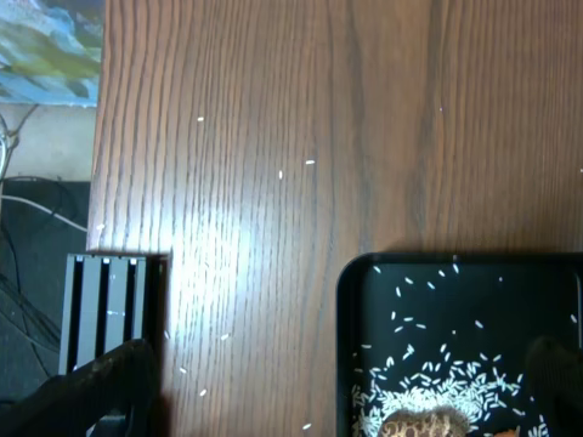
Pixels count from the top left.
What's the depth to the black tray at (515, 291)? (in metres) Digits only.

0.286

If I wanted my jaws lined up with the black tray at (515, 291), how far would I slide sideways? (in metres) Digits only. Use signs: + is right.

0.127

